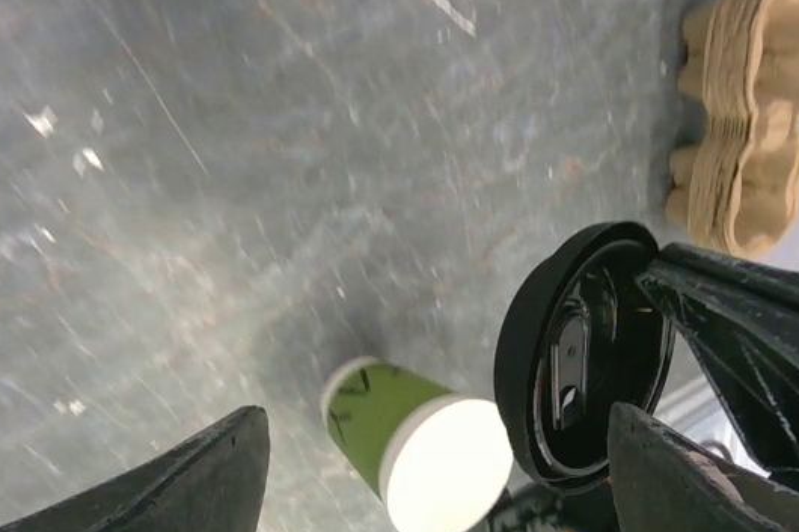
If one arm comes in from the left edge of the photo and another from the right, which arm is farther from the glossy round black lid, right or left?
left
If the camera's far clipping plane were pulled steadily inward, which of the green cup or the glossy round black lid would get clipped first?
the green cup
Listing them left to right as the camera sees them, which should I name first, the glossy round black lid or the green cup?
the green cup
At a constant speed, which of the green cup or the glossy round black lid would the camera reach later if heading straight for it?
the green cup
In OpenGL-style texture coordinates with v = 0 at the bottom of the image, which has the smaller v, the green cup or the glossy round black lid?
the green cup
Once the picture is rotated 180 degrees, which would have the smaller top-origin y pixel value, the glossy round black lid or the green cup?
the green cup
